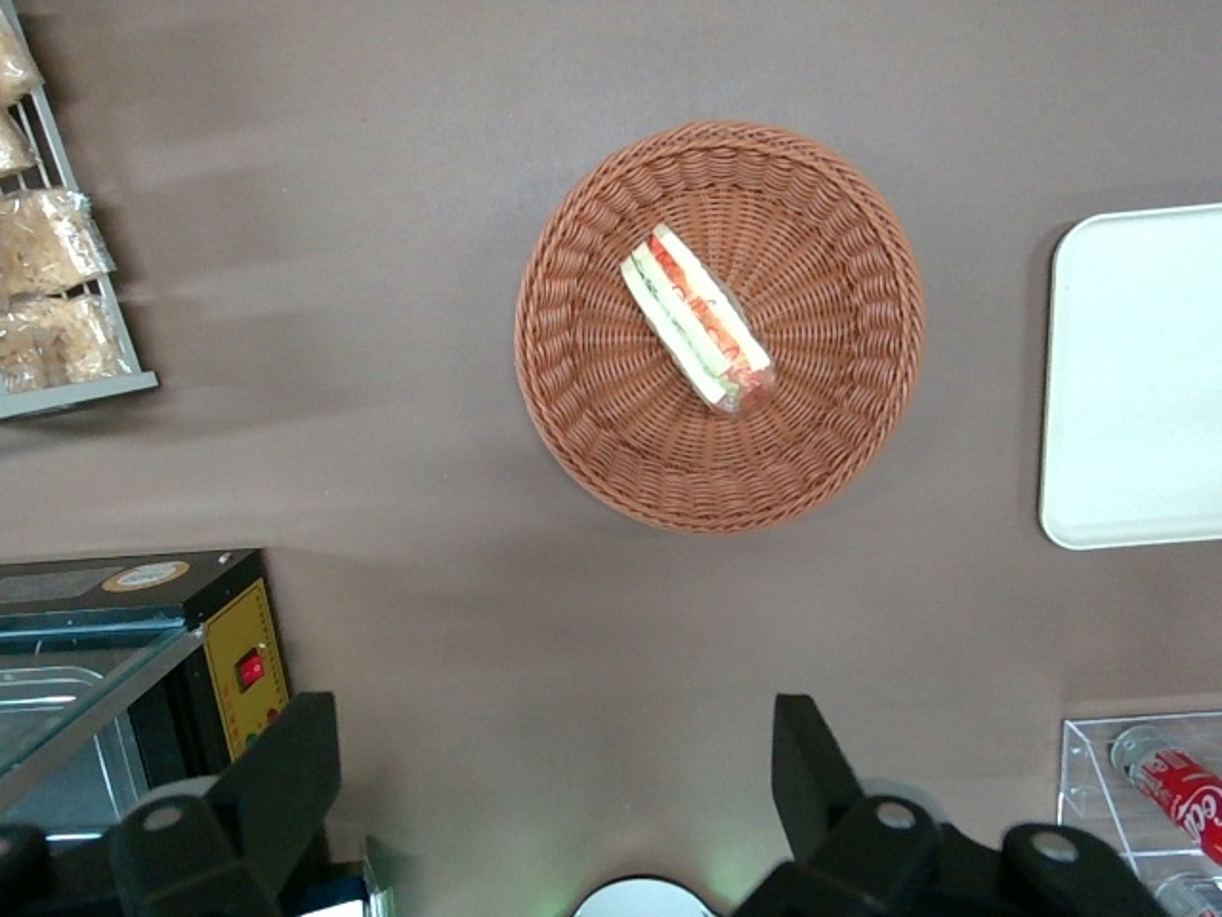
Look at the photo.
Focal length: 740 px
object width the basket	0.29 metres
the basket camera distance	0.58 metres
